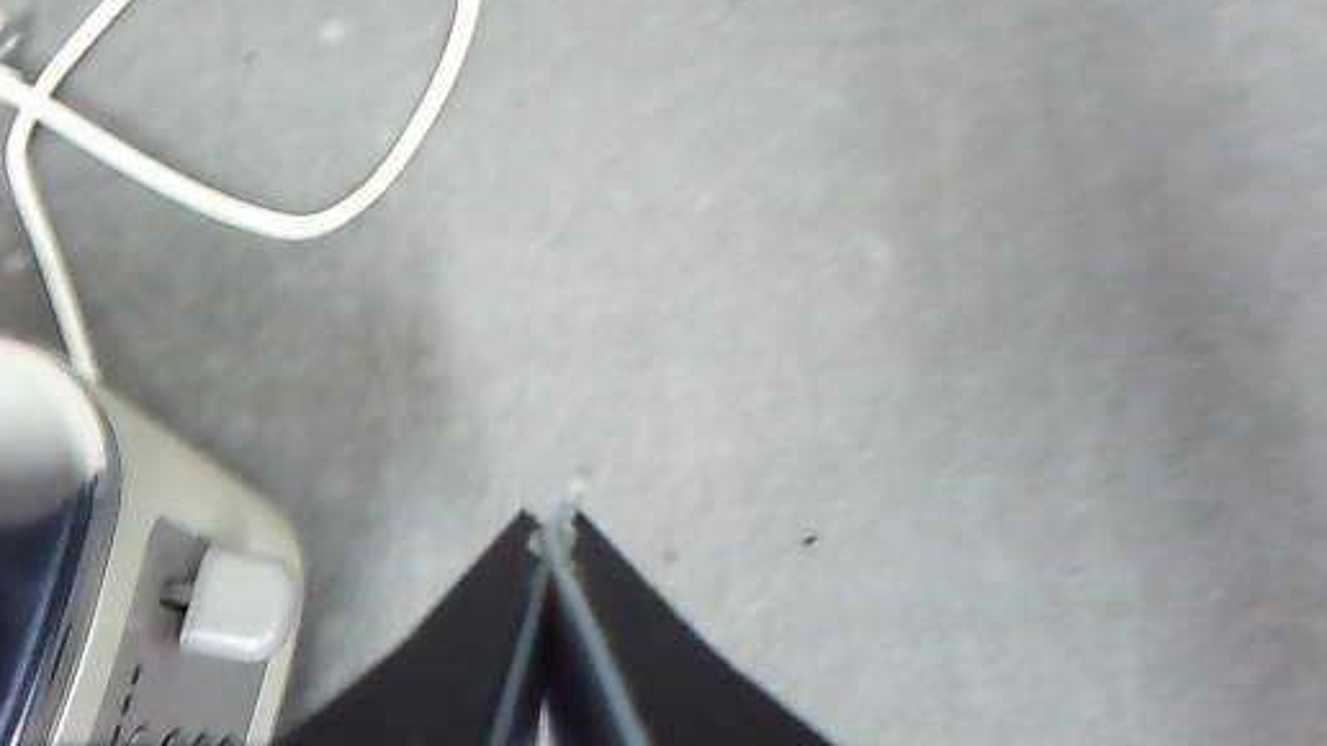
**Question:** What's the actual width across the button at (245, 595)? [inches]
**Answer:** 1.1 inches

**Question:** What distance is the button at (245, 595) from the camera at? [inches]
**Answer:** 12.1 inches

